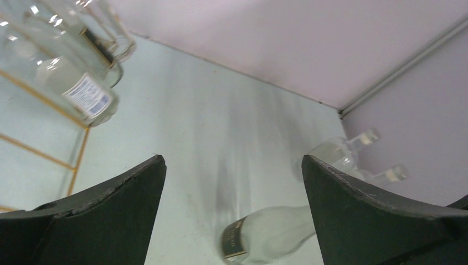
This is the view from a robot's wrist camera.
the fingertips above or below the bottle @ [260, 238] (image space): above
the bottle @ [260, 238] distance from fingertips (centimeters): 26.4
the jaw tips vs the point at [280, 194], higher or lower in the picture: higher
